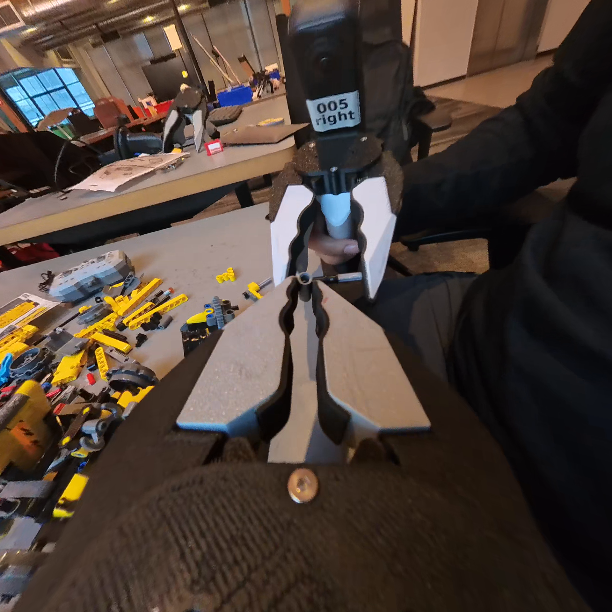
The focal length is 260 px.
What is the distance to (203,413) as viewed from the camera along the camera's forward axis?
0.219 ft

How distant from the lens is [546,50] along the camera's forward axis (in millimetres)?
3993

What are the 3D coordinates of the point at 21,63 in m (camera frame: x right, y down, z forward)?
(-5.281, -4.489, 4.761)

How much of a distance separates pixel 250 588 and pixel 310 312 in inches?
8.84

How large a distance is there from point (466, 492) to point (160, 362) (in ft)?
0.89

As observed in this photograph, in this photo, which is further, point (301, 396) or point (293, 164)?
point (293, 164)

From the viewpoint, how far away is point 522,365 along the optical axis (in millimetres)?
175

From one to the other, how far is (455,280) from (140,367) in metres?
0.38

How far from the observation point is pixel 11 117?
442.2 cm

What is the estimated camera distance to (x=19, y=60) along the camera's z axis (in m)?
4.73

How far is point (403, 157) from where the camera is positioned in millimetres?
804

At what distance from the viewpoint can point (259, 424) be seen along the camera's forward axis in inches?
2.69

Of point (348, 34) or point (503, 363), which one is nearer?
point (348, 34)

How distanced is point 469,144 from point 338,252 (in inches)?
9.07

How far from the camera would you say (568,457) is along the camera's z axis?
149 millimetres

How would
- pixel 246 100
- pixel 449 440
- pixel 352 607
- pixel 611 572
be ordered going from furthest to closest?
1. pixel 246 100
2. pixel 611 572
3. pixel 449 440
4. pixel 352 607

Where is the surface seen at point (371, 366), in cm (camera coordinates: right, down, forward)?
(2.1, 1.9, 8.1)

